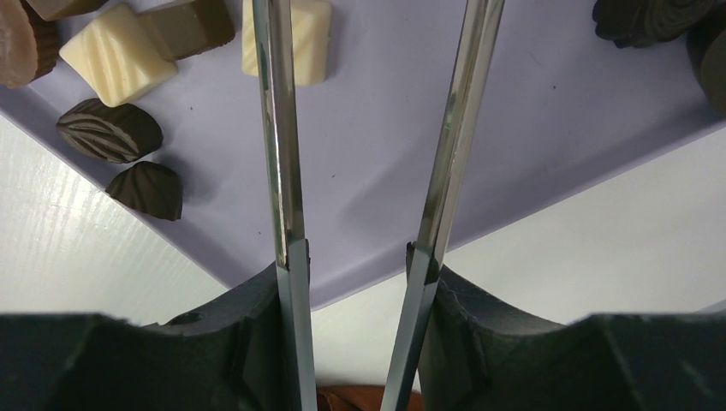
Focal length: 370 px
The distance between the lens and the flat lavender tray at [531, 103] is 13cm.
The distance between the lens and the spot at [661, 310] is 19cm.
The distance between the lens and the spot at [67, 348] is 3cm.
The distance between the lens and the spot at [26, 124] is 15cm.
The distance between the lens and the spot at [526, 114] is 14cm.
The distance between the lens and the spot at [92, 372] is 3cm.
